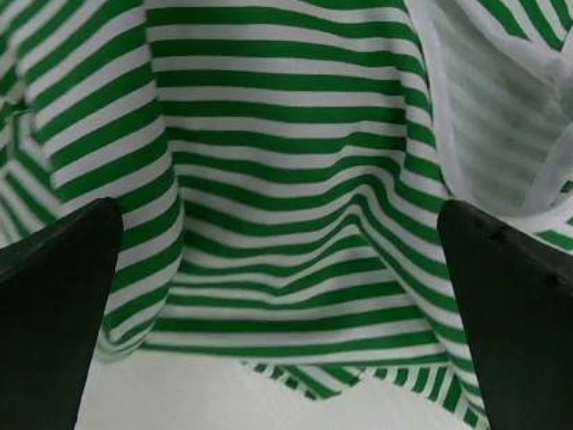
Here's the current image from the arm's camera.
Q1. Tell me whether the cloth at column 159, row 9 is left or right of the end effector.
A1. left

Q2. how far do I still have to push forward to be even with the cloth at column 159, row 9
(Unit: mm) Just the number.
A2. 49

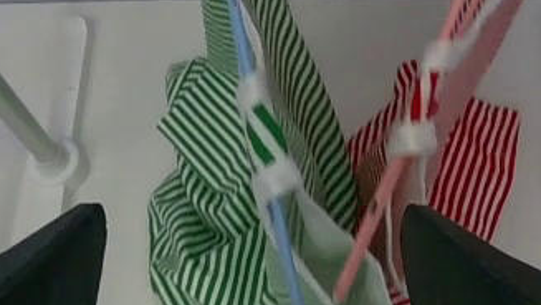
Q3. Tell me whether the cloth at column 215, row 274 is left or right of the end effector.
A3. left

Q4. how far do I still have to push forward to be even with the cloth at column 215, row 274
(Unit: mm) Just the number.
A4. 175

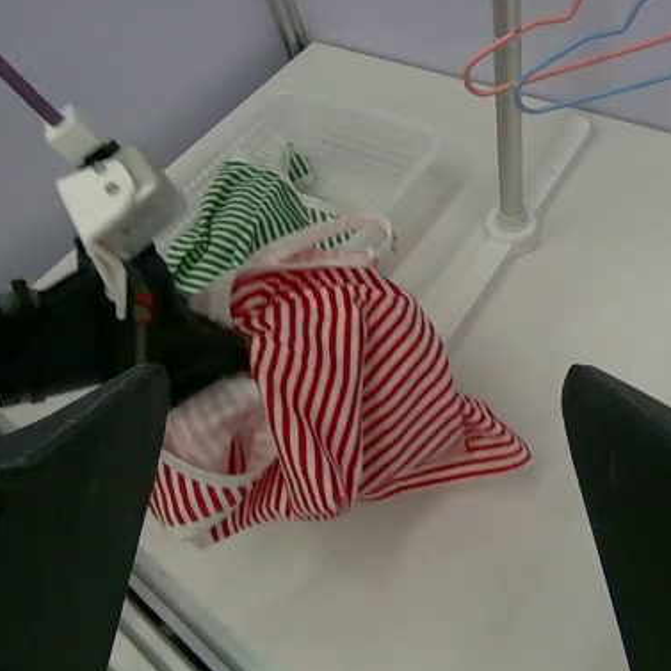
Q5. how far do I still have to push forward to be even with the cloth at column 362, row 420
(Unit: mm) Just the number.
A5. 146

